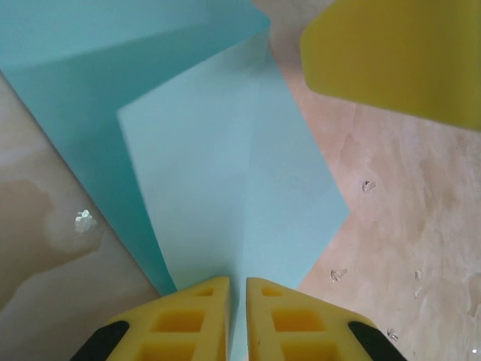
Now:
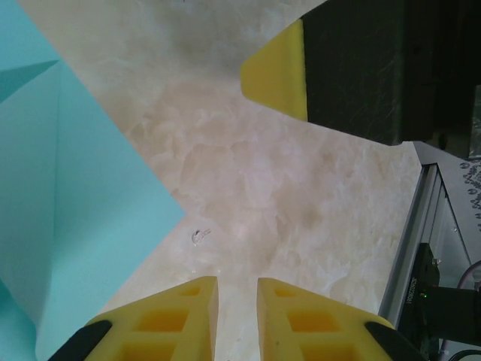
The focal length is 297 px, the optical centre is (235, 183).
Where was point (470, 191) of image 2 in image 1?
out of view
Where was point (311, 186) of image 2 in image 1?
[449, 165]
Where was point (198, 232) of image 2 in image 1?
[366, 183]
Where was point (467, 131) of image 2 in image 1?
moved
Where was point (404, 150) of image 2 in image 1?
out of view
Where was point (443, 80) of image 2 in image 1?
out of view
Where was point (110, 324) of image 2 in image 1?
on the gripper
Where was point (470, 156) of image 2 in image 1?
moved
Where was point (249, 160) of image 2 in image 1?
[402, 123]
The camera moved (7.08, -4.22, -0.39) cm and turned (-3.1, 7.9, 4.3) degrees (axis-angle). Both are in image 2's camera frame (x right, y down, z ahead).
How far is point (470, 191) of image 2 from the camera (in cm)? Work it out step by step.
Same point in image 1: out of view, so can't triangulate
Depth by eye ≈ 58.0 cm
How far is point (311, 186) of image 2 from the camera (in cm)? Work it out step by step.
Same point in image 1: (449, 165)
Lens distortion: small
Corrected for the turn = (449, 165) rotated by (3.1, -7.9, -4.3) degrees = (391, 138)
Disparity in x = 391 − 311 = 80 px
Pixels from centre = 391 − 235 = 156 px
Depth = (focal length × move right − pixels from centre × move ahead) / disparity = (297 × 7.08 − 156 × (-0.39)) / 80 = (2102.76 − (-60.84)) / 80 = 2163.6 / 80 = 27.0 cm
